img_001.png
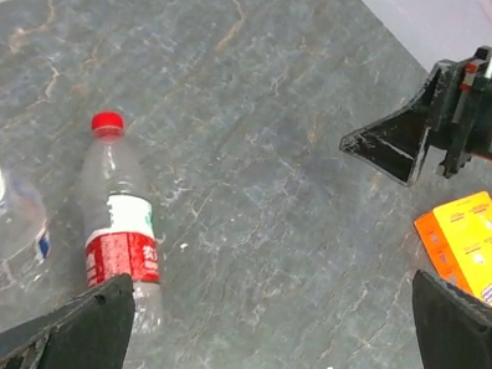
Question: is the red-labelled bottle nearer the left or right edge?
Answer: Left.

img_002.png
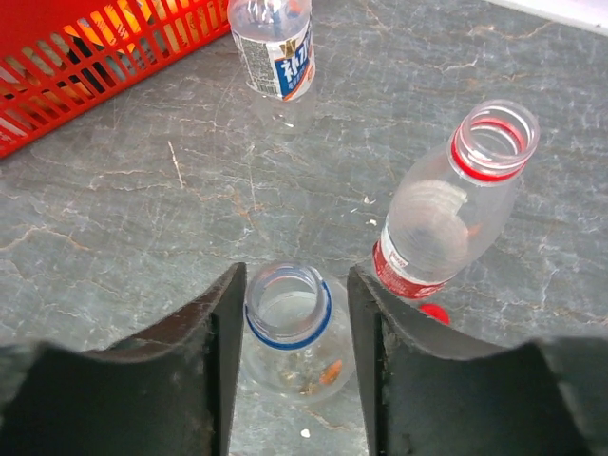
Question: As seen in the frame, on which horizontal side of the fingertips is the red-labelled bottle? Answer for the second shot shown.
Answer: Right.

